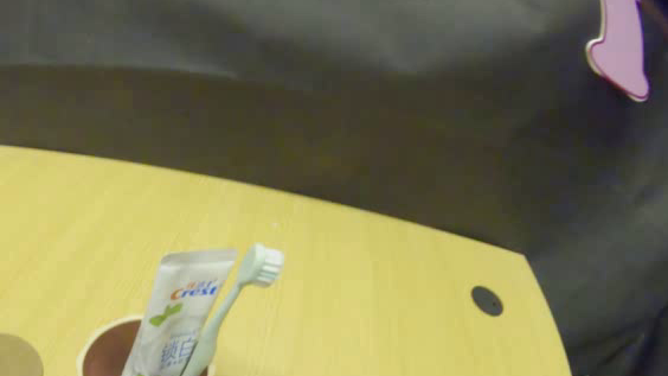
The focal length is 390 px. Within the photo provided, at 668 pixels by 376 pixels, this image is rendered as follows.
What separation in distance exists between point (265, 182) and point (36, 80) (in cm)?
39.2

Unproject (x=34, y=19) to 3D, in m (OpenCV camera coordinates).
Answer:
(-0.375, -0.313, 0.378)

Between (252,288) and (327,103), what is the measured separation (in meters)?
0.269

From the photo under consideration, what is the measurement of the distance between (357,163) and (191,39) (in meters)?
0.276

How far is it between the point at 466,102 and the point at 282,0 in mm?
253

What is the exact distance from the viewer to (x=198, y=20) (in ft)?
1.357

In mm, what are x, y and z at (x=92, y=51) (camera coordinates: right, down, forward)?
(-296, -232, 417)

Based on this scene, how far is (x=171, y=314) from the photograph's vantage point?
0.157 meters

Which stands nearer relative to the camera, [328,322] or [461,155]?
[328,322]

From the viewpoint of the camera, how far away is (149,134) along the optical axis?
0.492 meters

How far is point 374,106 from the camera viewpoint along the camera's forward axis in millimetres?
471

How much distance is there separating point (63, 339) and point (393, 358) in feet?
1.011

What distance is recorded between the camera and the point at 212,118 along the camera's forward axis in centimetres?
48.2

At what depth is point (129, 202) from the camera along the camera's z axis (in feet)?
1.415

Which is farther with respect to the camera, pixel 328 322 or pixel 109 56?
pixel 109 56

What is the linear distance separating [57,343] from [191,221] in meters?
0.233

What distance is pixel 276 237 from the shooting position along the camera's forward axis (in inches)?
17.66

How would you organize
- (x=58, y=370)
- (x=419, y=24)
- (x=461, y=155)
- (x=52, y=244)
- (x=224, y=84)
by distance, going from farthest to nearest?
(x=461, y=155) > (x=224, y=84) > (x=419, y=24) > (x=52, y=244) > (x=58, y=370)

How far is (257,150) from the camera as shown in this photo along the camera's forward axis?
510 millimetres

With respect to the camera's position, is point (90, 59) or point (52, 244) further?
point (90, 59)

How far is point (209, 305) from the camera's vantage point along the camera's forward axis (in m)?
0.173

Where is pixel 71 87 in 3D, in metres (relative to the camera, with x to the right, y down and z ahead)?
(-0.351, -0.188, 0.439)

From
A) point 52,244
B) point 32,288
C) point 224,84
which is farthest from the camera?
point 224,84
